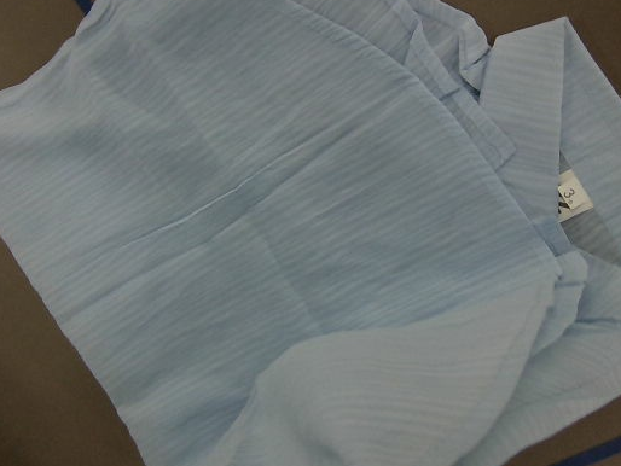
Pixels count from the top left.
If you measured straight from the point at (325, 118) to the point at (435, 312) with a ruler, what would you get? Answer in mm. 139
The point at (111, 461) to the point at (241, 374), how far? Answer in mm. 145
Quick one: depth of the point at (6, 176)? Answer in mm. 411
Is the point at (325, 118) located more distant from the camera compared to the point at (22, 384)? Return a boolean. False
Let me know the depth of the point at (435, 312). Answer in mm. 352
